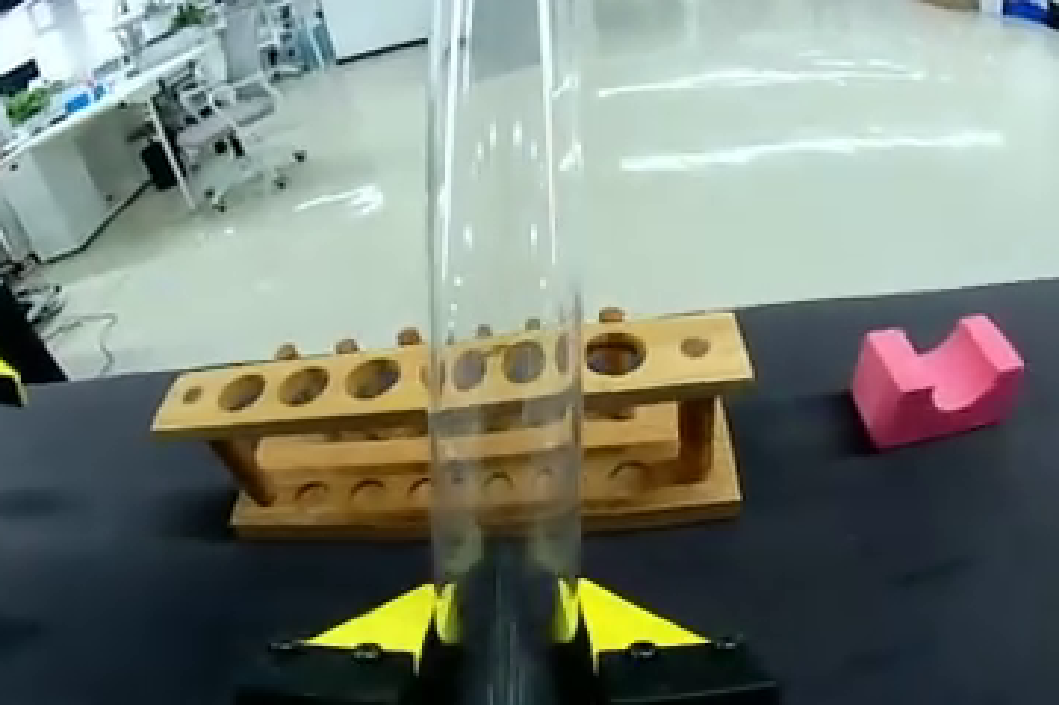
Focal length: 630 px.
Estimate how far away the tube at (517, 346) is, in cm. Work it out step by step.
True span ≈ 2.0 cm
Endpoints: (432, 346), (579, 346)
Span in the image = 579 − 432 = 147 px
Distance = focal length × true span / span in the image = 630 × 2.0 / 147 = 8.6 cm
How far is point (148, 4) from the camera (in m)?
3.385
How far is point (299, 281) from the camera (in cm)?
205.3
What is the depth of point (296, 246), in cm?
225.6
